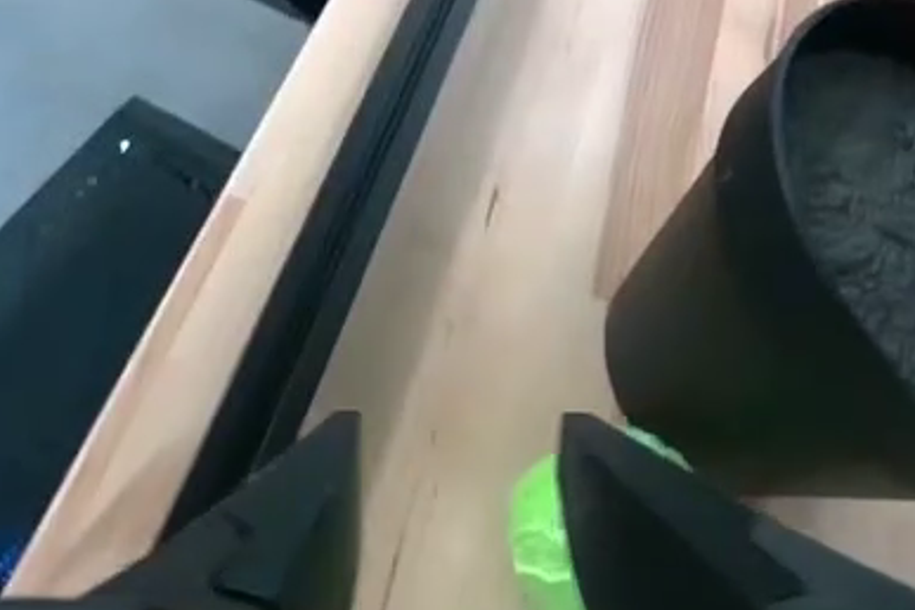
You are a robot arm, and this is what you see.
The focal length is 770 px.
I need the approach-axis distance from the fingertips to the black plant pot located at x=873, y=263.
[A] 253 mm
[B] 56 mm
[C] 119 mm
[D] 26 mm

B

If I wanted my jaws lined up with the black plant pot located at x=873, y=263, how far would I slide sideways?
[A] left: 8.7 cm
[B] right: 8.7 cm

B

